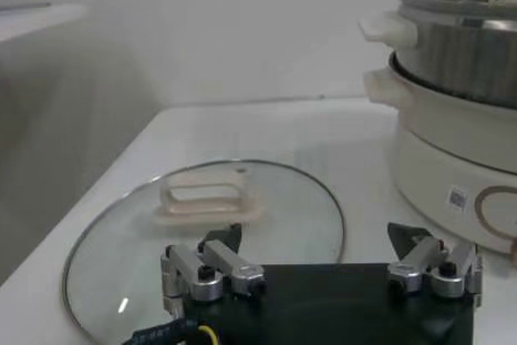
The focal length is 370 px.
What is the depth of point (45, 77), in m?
0.714
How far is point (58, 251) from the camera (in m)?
0.382
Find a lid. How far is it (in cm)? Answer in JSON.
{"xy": [127, 234], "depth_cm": 39.4}
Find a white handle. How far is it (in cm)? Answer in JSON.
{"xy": [385, 28], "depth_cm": 33.1}
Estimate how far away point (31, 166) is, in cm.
80.9
